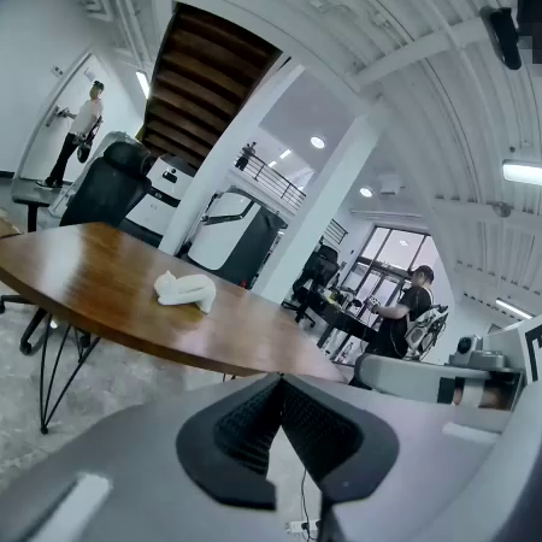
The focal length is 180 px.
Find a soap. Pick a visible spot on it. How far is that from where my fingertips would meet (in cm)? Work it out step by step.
Where the fingertips would meet: at (291, 369), depth ~ 11.0 cm
Soap: at (186, 293), depth ~ 42.1 cm
Forward = object depth - fingertip depth = 42.1 - 11.0 = 31.1 cm
Right of the fingertips ~ -23.8 cm
Down from the fingertips ~ -3.6 cm
Straight-line distance = sqrt(forward**2 + right**2 + down**2) = sqrt(31.1**2 + (-23.8)**2 + (-3.6)**2) = 39.3 cm
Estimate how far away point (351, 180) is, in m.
1.38
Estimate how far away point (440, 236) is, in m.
2.39
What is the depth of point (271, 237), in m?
1.77
